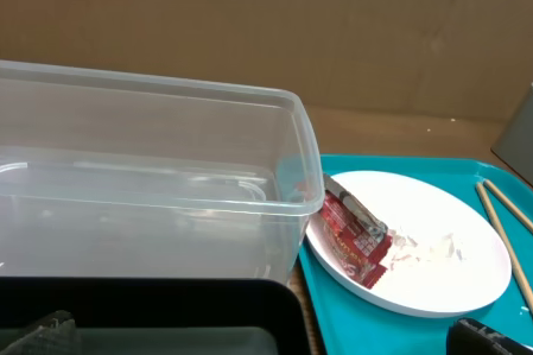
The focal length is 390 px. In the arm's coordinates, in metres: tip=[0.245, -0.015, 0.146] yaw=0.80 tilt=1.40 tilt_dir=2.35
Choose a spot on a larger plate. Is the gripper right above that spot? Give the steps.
Larger plate: pixel (454, 280)
Spot straight below the gripper: below the picture
Gap right in the picture ≈ 0.181 m
Gap up in the picture ≈ 0.166 m
Picture right, in the arm's axes = (cos(yaw), sin(yaw)) = (cos(0.80), sin(0.80)) = (0.697, 0.717)
Picture up, in the arm's axes = (-sin(yaw), cos(yaw)) = (-0.717, 0.697)
Move = gap right × picture right + gap up × picture up = 0.181 × (0.697, 0.717) + 0.166 × (-0.717, 0.697) = (0.007, 0.245) m
Goal = tip + move = (0.245, -0.015) + (0.007, 0.245) = (0.252, 0.230) m
Length of the move = √(0.007² + 0.245²) = 0.245 m
Lined up (within 0.02 m)? 0.245 ≥ 0.02, so no
